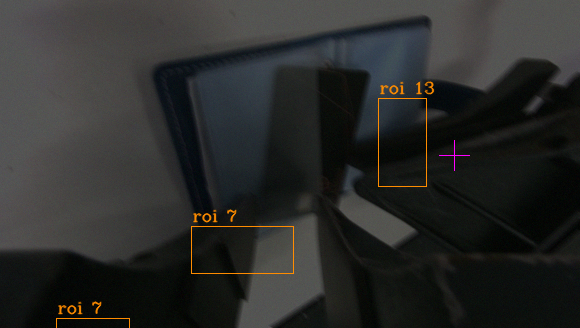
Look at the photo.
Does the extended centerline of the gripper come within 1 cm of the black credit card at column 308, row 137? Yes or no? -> No
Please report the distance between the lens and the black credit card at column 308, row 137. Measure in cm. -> Approx. 15.0 cm
